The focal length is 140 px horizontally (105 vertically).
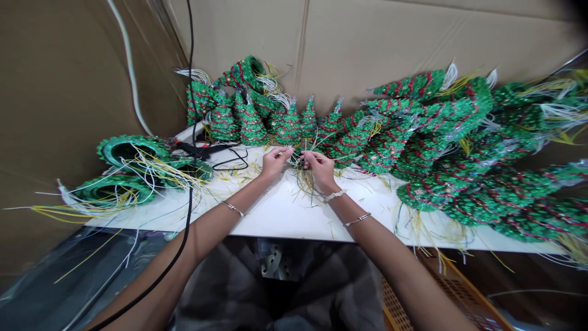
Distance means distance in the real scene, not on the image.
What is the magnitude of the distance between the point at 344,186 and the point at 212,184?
0.36m

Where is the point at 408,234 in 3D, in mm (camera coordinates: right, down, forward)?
(254, 198, 313)

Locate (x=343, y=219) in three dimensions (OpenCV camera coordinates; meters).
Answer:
(0.108, 0.149, 0.307)

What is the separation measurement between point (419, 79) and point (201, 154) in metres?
0.70

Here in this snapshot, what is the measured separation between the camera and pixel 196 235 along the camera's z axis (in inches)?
9.14

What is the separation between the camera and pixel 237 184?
0.38 metres

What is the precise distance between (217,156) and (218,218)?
285mm

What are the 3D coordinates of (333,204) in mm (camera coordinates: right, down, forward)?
(93, 115, 328)

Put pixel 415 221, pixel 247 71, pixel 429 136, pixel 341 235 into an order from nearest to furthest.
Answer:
pixel 341 235 → pixel 415 221 → pixel 247 71 → pixel 429 136

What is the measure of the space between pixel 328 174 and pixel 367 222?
14.7cm

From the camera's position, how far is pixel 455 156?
45.6 centimetres

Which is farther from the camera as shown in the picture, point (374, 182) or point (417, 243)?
point (374, 182)

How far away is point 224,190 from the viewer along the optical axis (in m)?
0.36

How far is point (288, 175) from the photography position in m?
0.43

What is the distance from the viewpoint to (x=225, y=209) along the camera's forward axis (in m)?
0.27

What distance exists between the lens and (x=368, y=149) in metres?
0.54

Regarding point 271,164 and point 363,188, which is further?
point 363,188

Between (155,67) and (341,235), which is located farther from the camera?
(155,67)

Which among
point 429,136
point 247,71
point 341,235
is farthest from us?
point 429,136

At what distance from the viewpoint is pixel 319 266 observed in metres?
0.47

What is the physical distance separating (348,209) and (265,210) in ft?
0.60

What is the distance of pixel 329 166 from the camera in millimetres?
345

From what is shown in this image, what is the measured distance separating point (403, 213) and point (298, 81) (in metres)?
0.61
